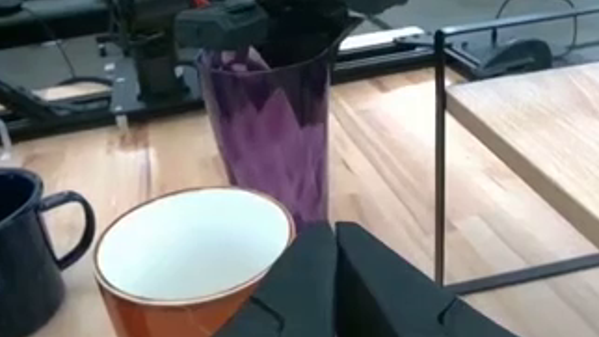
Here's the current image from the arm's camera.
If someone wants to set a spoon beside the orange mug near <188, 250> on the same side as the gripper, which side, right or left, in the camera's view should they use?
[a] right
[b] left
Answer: [a]
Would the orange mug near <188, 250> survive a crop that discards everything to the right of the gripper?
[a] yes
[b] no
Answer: [a]
